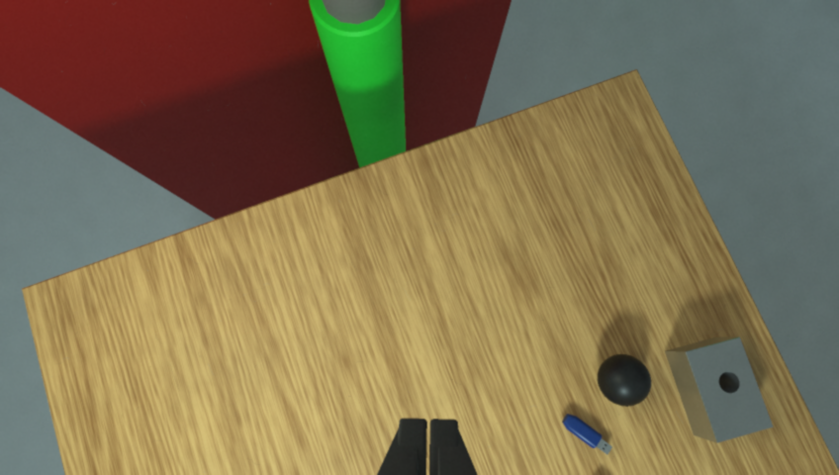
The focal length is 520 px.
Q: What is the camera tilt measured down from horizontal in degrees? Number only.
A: 79
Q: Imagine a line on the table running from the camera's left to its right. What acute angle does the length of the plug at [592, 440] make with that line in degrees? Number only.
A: 36
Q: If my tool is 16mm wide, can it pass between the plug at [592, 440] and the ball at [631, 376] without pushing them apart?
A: Yes
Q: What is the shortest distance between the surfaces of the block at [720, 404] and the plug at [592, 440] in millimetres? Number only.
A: 74
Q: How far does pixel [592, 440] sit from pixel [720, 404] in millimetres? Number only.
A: 107
